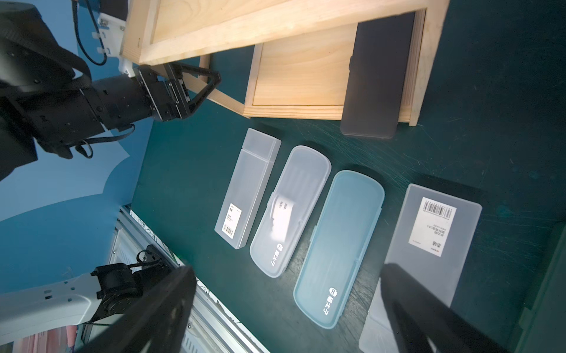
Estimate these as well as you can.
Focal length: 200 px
(1) Along the approach axis, how far is the frosted barcode case located at 260,147 ahead of the jaws? Measure in centimetres. Roughly is fine.
Solution: 30cm.
(2) Which way is the frosted barcode case located at 260,147 from the fingertips, left or right, and how far? Measure in centimetres. Roughly is fine.
Solution: 5cm to the left.
